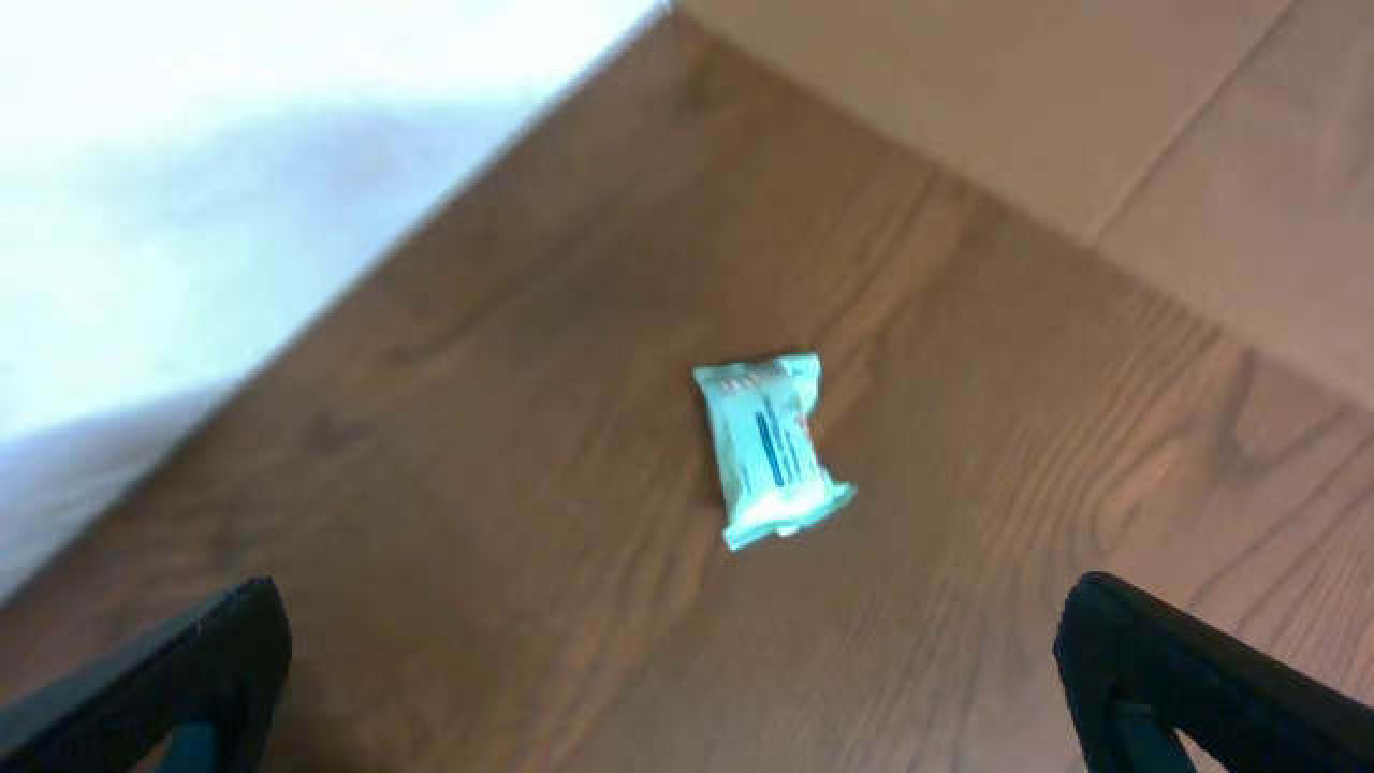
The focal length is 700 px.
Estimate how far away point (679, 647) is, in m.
0.428
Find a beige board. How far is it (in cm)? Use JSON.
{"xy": [1042, 93], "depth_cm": 43.4}
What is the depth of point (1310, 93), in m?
0.337
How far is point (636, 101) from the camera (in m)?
0.589
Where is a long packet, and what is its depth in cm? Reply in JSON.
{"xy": [784, 494], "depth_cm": 41.2}
